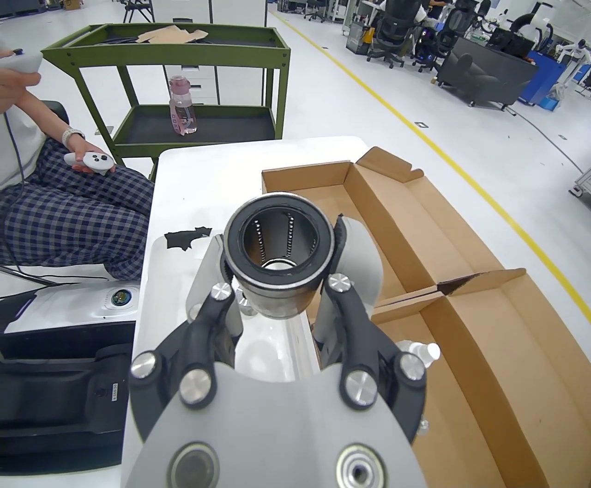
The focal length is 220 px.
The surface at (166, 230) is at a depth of four hundred forty-three millimetres.
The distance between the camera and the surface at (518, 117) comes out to two thousand five hundred thirty-seven millimetres.
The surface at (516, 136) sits two thousand one hundred eighty-seven millimetres from the camera.
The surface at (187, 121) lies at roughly nine hundred forty-four millimetres from the camera.
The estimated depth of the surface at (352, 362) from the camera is sixty-three millimetres.
